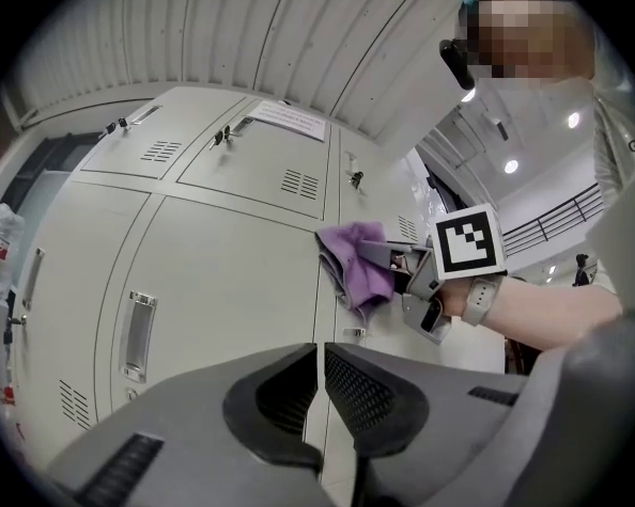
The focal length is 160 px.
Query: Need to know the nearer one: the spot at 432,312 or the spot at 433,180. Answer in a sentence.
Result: The spot at 432,312 is closest.
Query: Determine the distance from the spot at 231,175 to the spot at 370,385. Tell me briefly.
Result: Best guess: 33 cm.
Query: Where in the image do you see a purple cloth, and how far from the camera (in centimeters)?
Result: 354,267, 24 cm
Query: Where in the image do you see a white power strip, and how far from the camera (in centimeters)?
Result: I can't spot any white power strip.
